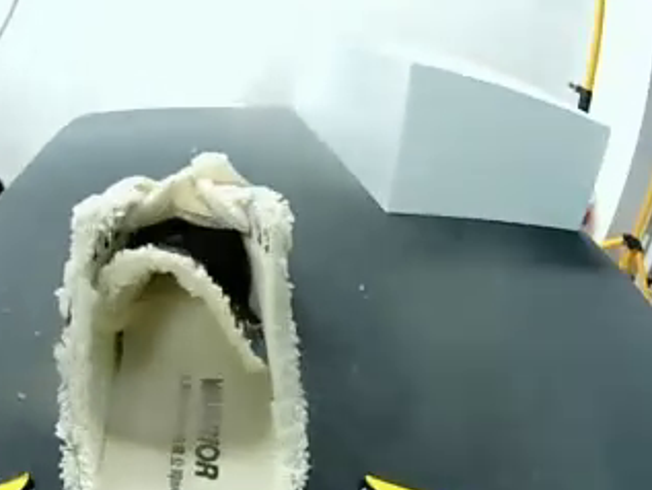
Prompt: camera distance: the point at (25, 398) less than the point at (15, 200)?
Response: Yes

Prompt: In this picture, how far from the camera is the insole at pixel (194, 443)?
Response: 13.8 centimeters

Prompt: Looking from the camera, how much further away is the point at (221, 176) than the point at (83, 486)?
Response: 11.7 centimeters

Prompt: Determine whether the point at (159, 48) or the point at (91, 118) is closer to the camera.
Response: The point at (91, 118)

